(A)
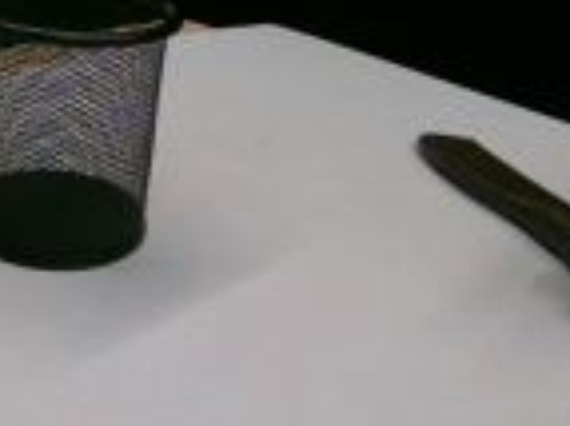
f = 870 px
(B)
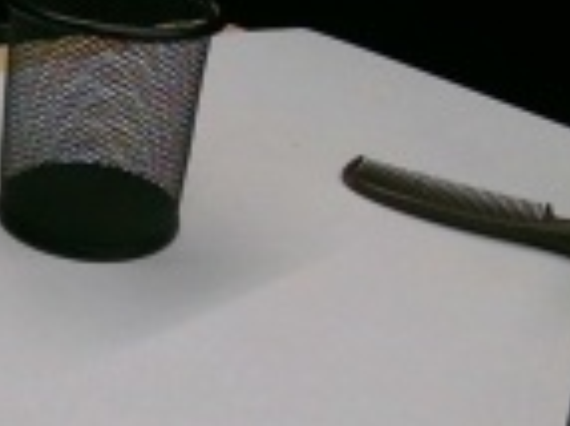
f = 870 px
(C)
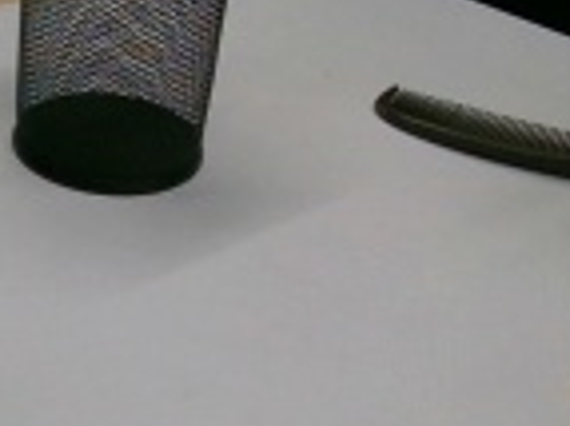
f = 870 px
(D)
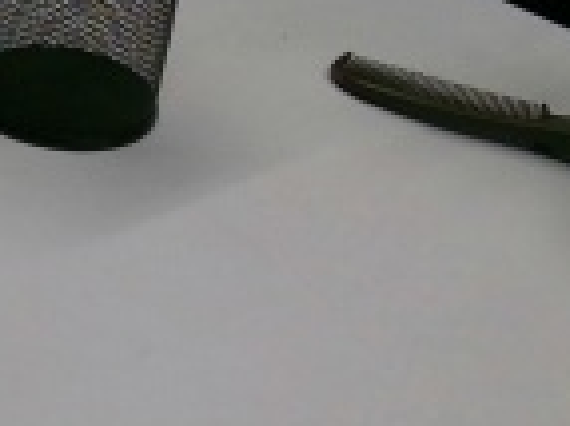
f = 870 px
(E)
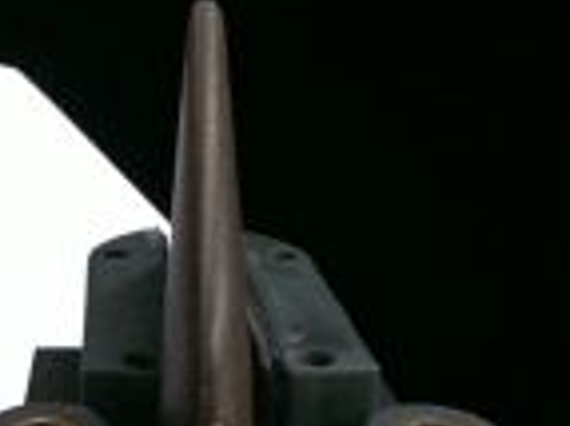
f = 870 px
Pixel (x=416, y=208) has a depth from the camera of 48.3 inches.
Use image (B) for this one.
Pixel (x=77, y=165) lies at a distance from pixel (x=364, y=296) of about 5.3 inches.
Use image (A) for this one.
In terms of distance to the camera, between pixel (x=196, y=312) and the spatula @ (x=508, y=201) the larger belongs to the spatula @ (x=508, y=201).
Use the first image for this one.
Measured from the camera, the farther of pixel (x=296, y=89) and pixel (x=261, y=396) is pixel (x=296, y=89).
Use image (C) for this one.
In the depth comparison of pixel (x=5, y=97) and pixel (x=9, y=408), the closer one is pixel (x=9, y=408).
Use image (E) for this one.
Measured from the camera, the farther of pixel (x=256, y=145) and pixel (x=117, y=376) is pixel (x=256, y=145).
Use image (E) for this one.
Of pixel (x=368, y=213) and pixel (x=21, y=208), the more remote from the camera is pixel (x=368, y=213).
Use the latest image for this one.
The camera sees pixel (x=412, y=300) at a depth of 48.6 inches.
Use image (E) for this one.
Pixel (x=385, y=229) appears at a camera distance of 49.0 inches.
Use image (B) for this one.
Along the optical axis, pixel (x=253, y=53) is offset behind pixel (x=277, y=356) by 13.5 inches.
